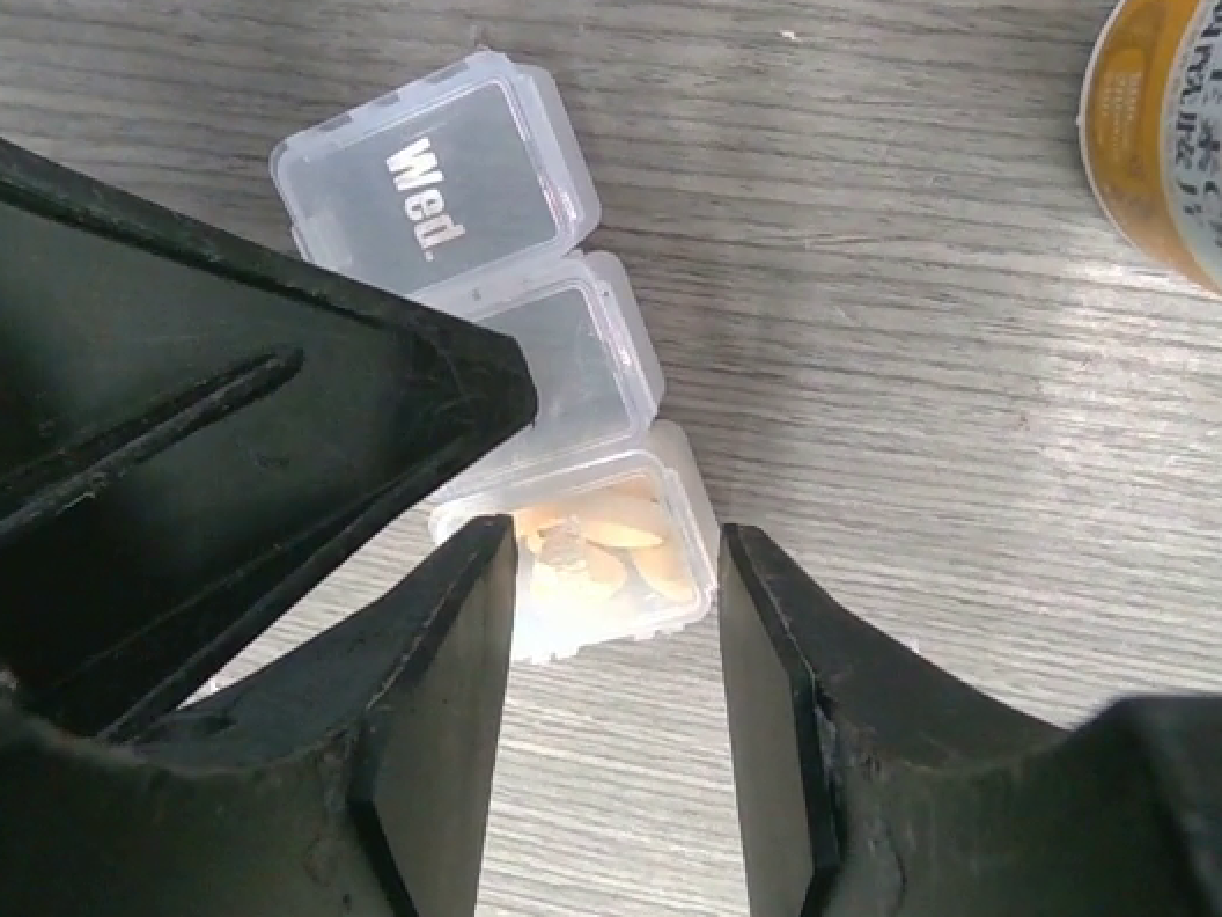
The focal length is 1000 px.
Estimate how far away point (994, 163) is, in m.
0.145
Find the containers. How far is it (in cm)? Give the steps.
Location: (568, 348)
Edge pixels: (396, 90), (616, 640)
Span in the image = √((616 − 396)² + (640 − 90)²) = 592 px
Physical span ≈ 8.8 cm
Depth = focal length × physical span / span in the image = 1000 × 8.8 / 592 = 14.9 cm
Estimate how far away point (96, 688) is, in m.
0.100
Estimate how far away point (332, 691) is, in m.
0.083
